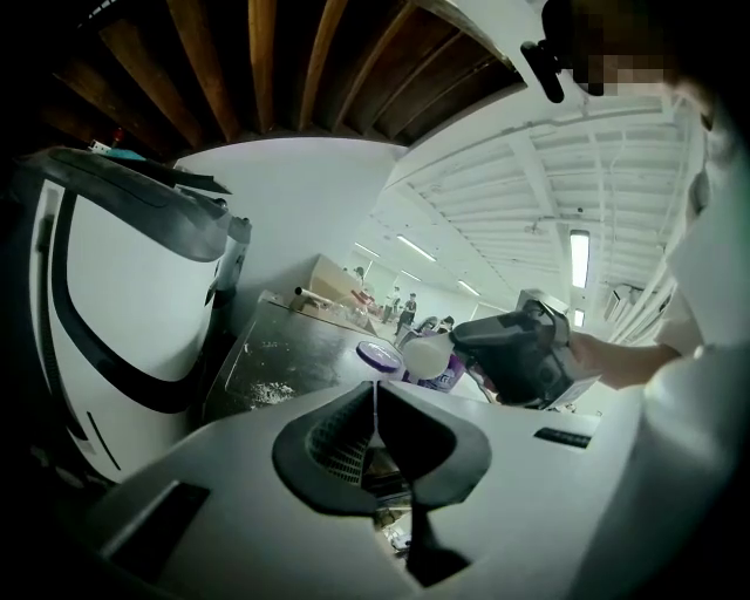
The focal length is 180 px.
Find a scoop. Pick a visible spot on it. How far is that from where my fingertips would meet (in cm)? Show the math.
Where the fingertips would meet: at (386, 377), depth: about 11.0 cm
Scoop: at (428, 352), depth: about 17.4 cm
Ahead = object depth - fingertip depth = 17.4 - 11.0 = 6.4 cm
Right of the fingertips: about 4.8 cm
Down from the fingertips: about 0.4 cm
Straight-line distance = sqrt(ahead^2 + right^2 + down^2) = sqrt(6.4^2 + 4.8^2 + 0.4^2) = 8.0 cm
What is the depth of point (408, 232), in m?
3.910
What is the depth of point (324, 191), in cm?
134.9
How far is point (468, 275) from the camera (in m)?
4.565
